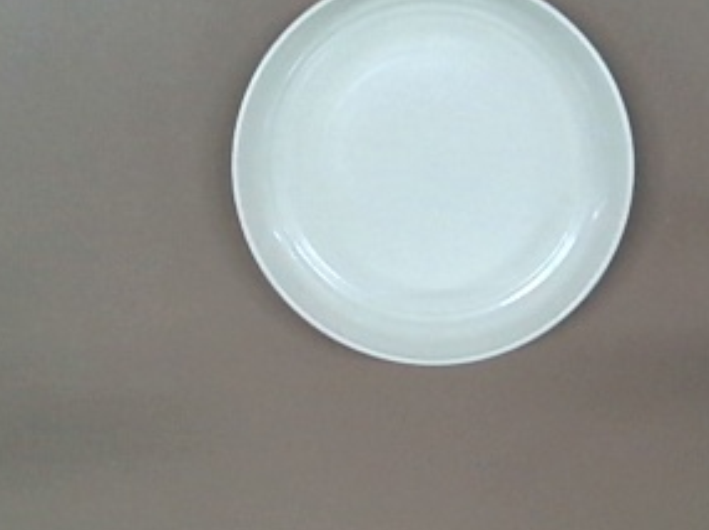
What's the straight distance from the spot at (347, 215) over to the beige plate at (434, 167)? Round it. It comes to 2 inches.
Check if the beige plate at (434, 167) is closer to camera than the spot at (31, 474). (yes/no) Yes
What's the distance from my viewpoint to the spot at (347, 215)? Round it. It's 20 inches away.
From where this photo was taken, how far away is the spot at (133, 235)? Round it. Around 21 inches.
distance camera the spot at (471, 235)
Round it. Looks like 20 inches.
How much distance separates the camera from the spot at (623, 46)? Round it. Roughly 19 inches.
